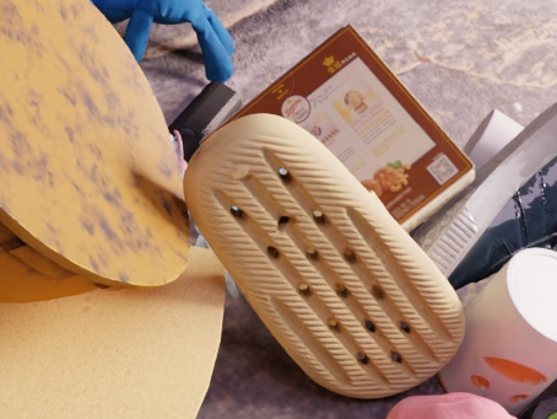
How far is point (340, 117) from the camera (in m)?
0.796
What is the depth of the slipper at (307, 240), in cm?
72.4
